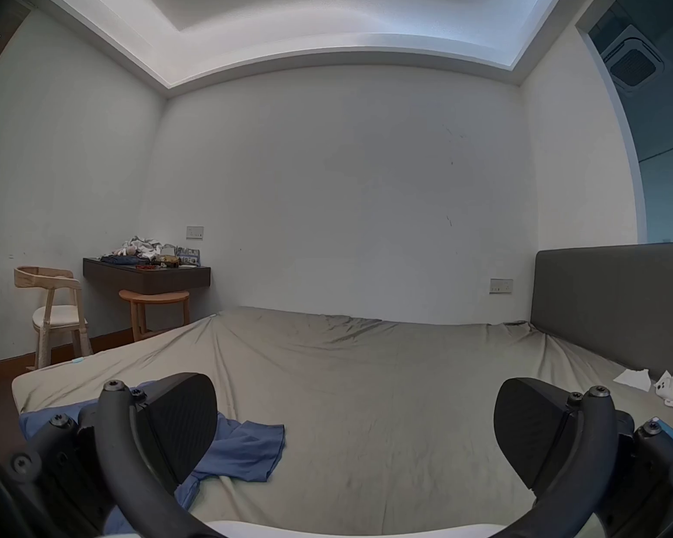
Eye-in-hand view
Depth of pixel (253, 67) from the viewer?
The depth of pixel (253, 67) is 148.2 centimeters.
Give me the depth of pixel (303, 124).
The range from the camera to pixel (303, 124) is 151.7 centimeters.
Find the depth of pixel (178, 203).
Pixel (178, 203) is at a depth of 169.7 centimeters.
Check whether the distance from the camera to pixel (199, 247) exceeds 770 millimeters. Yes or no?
Yes.
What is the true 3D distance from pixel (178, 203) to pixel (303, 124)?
distance from pixel (178, 203) to pixel (303, 124) is roughly 116.4 centimeters
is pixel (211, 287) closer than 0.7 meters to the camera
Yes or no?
No.
